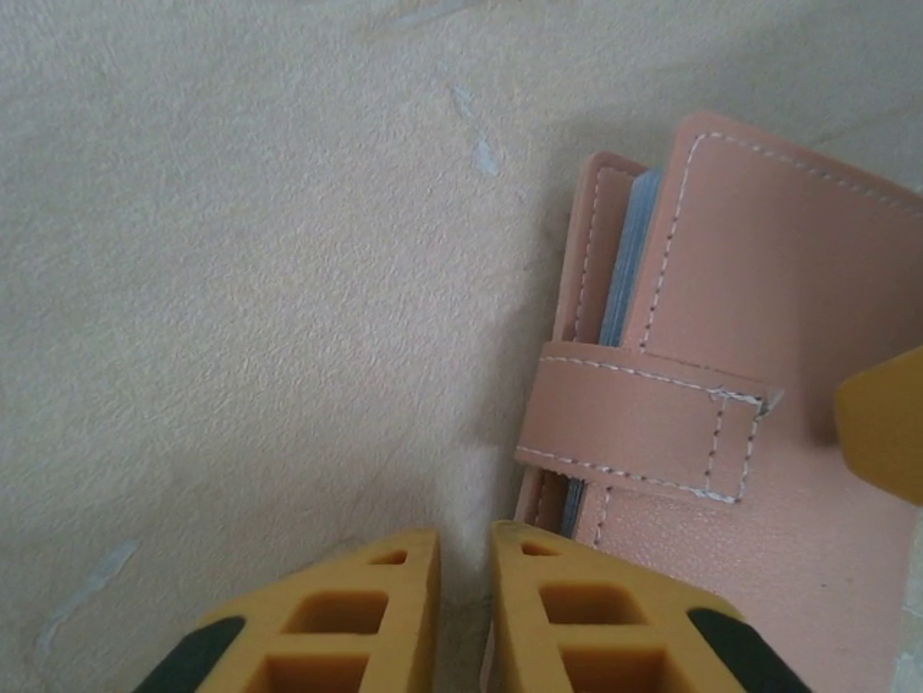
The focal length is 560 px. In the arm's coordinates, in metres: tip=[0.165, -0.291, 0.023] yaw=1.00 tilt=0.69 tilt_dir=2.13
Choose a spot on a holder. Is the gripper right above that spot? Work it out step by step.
Holder: pixel (750, 289)
Going straight down, the gripper lands at: (445, 539)
Offset right in the picture ≈ 0.043 m
Offset up in the picture ≈ 0.043 m
Picture right, in the arm's axes = (cos(yaw), sin(yaw)) = (cos(1.00), sin(1.00)) = (0.540, 0.841)
Picture up, in the arm's axes = (-sin(yaw), cos(yaw)) = (-0.841, 0.540)
Move = offset right * picture right + offset up * picture up = 0.043 * (0.540, 0.841) + 0.043 * (-0.841, 0.540) = (-0.013, 0.059) m
New position = tip + move = (0.165, -0.291) + (-0.013, 0.059) = (0.152, -0.232) m
Length of the move = sqrt((-0.013)^2 + 0.059^2) = 0.060 m
Lined up (within 0.02 m)? 0.060 >= 0.02, so no
